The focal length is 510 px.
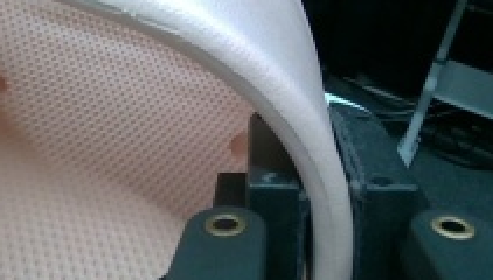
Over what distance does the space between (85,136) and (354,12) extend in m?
2.088

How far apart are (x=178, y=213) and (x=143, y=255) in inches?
0.69

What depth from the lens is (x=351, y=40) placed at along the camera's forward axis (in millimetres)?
2203

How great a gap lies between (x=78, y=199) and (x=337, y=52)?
218.0 cm

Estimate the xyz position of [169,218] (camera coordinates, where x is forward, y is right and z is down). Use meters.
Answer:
(0.171, -0.025, 0.026)

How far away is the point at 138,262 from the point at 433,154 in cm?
189.8

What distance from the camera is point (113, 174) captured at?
170 millimetres

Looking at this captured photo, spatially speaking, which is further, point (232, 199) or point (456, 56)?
point (456, 56)

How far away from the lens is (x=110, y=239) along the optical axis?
165mm

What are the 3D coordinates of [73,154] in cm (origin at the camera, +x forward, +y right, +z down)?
(17.0, -5.7, 0.5)

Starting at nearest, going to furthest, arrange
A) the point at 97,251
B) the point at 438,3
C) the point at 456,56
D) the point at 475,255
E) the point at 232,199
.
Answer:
the point at 475,255 < the point at 232,199 < the point at 97,251 < the point at 456,56 < the point at 438,3

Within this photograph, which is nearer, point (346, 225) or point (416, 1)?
point (346, 225)

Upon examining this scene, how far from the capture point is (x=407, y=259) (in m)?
0.071

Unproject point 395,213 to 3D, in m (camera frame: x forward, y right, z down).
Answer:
(0.076, 0.022, 0.011)

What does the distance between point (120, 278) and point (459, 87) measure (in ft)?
5.681

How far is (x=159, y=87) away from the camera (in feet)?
0.554

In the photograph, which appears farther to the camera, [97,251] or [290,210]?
[97,251]

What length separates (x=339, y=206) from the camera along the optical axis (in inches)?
2.98

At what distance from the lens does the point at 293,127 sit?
0.238ft

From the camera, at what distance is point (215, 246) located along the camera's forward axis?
6.6 centimetres

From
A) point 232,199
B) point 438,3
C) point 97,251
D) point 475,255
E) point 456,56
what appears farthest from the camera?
point 438,3

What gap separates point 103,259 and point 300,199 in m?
0.101

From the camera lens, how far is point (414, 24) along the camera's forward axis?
80.73 inches
